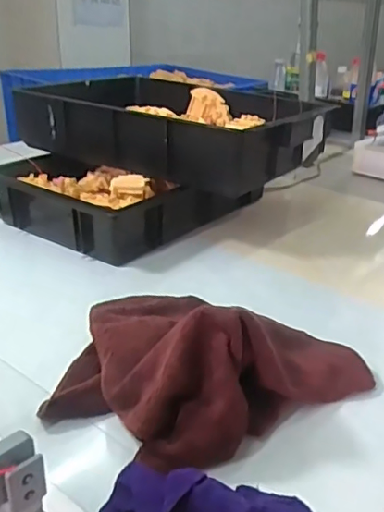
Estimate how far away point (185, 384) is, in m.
0.48
